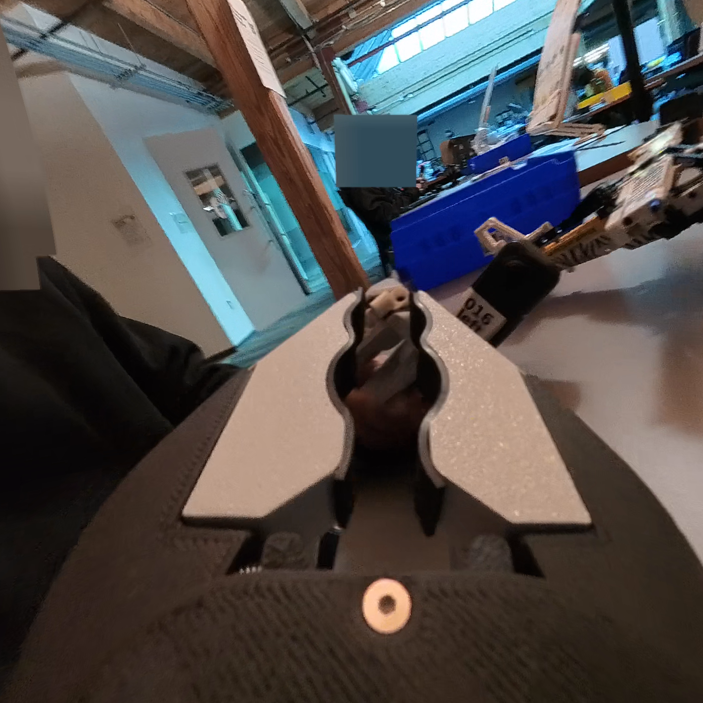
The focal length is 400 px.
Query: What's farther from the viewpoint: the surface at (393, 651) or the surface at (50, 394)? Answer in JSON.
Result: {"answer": "surface at (50, 394)"}
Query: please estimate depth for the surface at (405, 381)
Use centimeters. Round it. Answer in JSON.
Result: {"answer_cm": 20}
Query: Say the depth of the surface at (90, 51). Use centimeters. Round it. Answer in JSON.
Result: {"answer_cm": 364}
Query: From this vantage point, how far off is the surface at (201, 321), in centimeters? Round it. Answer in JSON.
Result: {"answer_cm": 438}
